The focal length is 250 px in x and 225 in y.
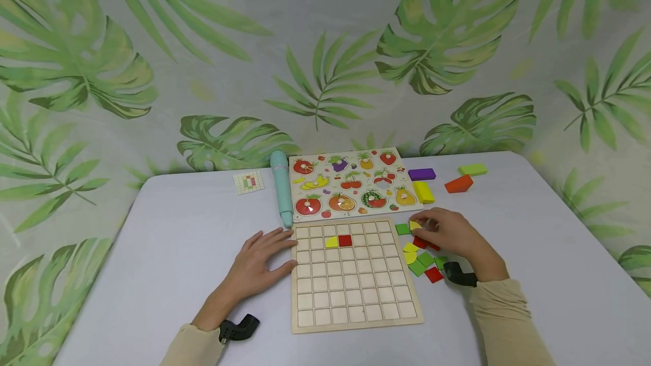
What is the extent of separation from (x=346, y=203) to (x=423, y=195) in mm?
173

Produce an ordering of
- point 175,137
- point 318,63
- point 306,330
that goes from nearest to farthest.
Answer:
point 306,330, point 318,63, point 175,137

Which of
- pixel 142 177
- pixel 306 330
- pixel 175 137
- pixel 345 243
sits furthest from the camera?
pixel 142 177

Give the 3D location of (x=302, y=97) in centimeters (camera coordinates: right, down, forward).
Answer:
(-3.8, -19.7, 50.4)

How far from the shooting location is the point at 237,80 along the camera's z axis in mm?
458

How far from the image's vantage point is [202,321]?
374 mm

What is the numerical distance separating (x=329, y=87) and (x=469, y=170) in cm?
41.0

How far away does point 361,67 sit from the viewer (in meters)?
0.45

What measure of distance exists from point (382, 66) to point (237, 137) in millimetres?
346

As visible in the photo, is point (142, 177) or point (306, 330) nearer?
point (306, 330)

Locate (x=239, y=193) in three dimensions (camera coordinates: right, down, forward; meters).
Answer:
(-0.198, 0.024, 0.598)

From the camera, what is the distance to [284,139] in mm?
612

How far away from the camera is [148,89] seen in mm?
458

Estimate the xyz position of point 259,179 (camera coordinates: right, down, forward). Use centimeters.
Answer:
(-15.6, -1.4, 62.9)

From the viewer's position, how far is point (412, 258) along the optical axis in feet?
1.57

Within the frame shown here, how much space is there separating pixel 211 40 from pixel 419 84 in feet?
1.30

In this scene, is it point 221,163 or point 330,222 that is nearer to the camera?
point 330,222

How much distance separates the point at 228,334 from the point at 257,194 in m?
0.32

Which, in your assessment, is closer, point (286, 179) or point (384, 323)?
point (384, 323)

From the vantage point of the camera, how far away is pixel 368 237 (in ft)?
1.68

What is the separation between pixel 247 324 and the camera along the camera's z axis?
0.39 metres

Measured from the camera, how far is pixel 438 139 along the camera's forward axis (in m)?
0.63

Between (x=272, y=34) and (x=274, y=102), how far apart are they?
0.14 m
